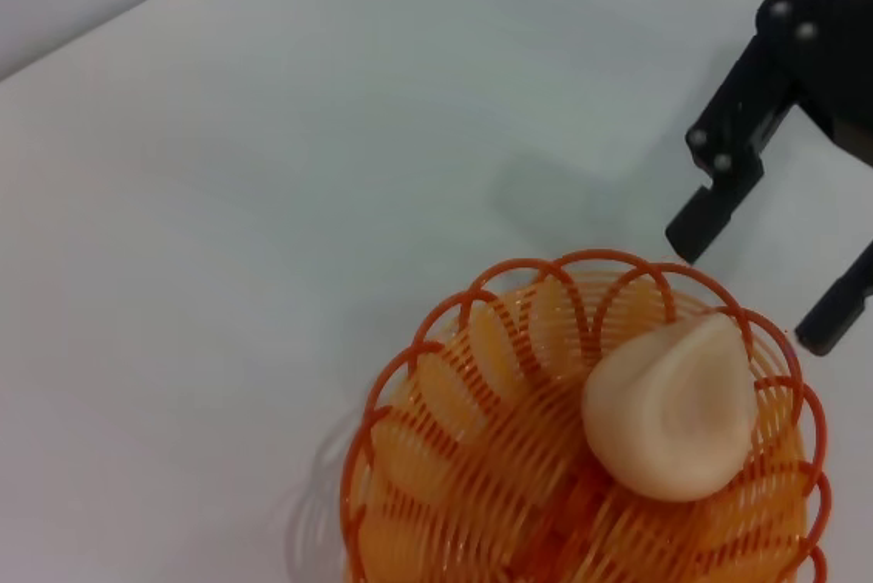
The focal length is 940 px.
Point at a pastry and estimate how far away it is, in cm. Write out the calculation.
Pixel: (671, 404)
Edges: (588, 439), (754, 389)
Span in pixels = √((754 − 588)² + (439 − 389)²) = 173 px
True span ≈ 5.4 cm
Depth = focal length × true span / span in pixels = 940 × 5.4 / 173 = 29.3 cm
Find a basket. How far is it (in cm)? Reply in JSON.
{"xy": [479, 483], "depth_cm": 30.0}
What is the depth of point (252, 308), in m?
0.358
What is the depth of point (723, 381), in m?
0.291
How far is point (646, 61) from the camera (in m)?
0.524
